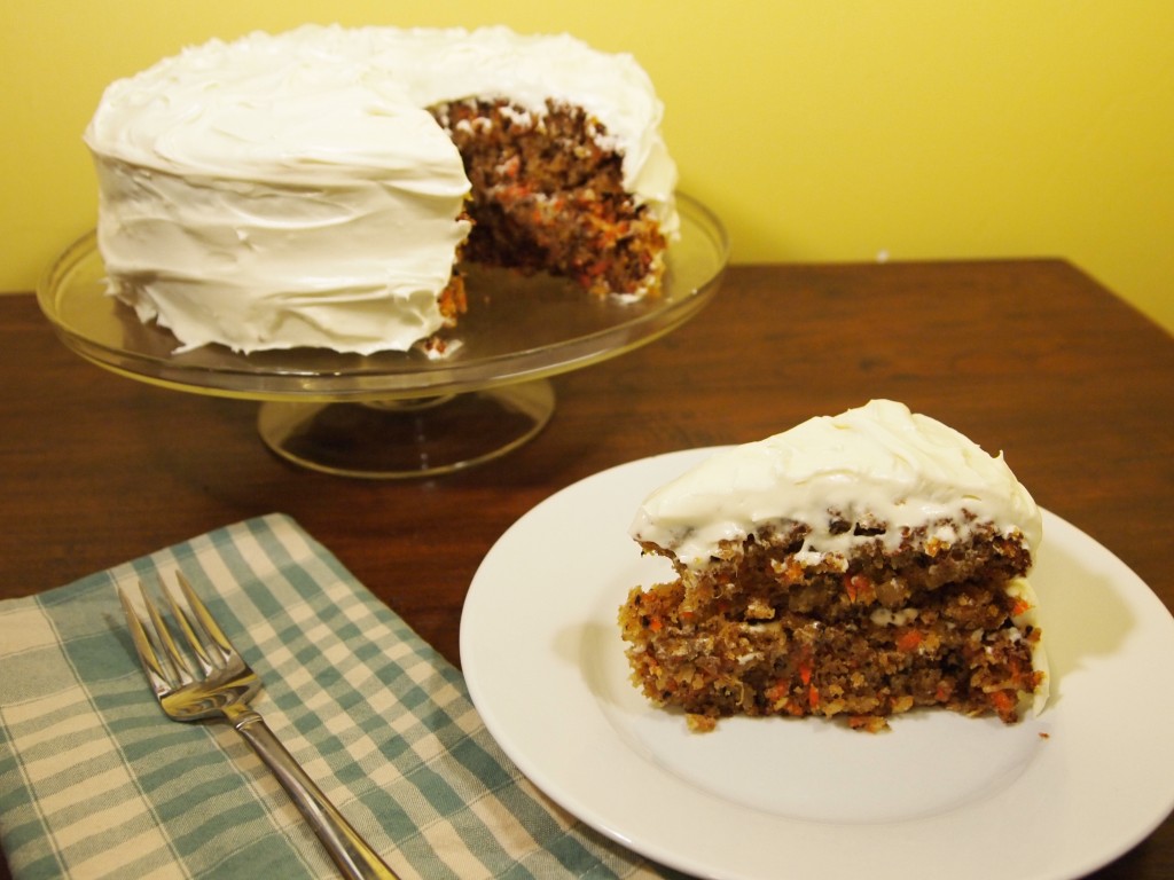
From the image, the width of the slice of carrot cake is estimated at 3.7in.
